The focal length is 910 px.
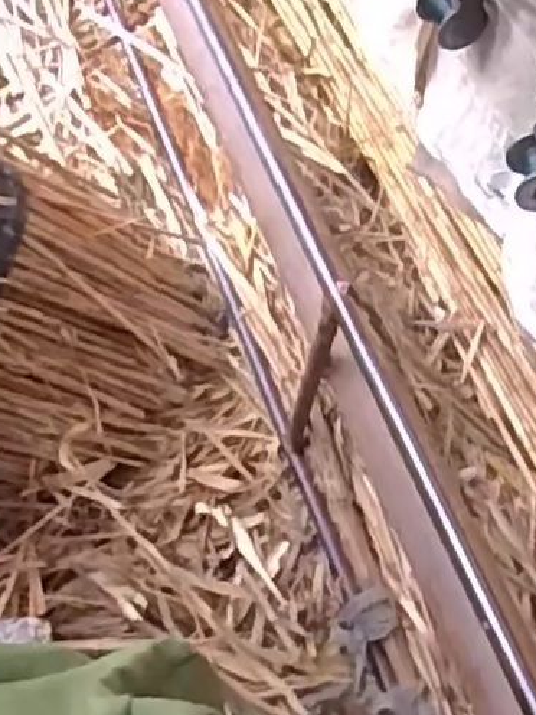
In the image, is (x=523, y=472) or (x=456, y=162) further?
(x=523, y=472)

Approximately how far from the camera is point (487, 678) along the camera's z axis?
2.510ft

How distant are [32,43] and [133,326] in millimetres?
584

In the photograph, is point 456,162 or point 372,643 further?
point 372,643

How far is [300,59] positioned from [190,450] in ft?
2.264

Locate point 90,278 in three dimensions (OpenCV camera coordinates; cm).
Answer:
(-19.1, -8.6, 98.9)

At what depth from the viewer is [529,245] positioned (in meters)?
0.722

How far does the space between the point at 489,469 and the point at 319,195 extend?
1.387 feet

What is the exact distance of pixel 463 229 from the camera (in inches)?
47.08

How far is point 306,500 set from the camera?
1.080m

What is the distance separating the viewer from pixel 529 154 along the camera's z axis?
0.654m

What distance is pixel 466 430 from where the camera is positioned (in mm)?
1031

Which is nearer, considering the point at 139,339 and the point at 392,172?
the point at 139,339

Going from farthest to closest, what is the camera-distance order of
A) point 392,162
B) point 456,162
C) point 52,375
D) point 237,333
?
point 392,162
point 237,333
point 52,375
point 456,162

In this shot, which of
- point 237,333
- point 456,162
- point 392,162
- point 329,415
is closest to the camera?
point 456,162

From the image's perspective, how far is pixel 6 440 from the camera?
36.66 inches

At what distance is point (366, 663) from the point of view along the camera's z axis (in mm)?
963

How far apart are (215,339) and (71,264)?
23.8cm

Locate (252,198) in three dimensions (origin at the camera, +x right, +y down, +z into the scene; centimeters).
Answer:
(-1.8, -18.6, 105.1)

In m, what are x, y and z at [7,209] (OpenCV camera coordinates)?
(-0.250, -0.143, 0.884)

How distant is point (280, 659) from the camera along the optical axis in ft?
3.113

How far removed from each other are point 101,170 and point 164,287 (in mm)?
249

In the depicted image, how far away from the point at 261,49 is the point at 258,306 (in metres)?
0.541
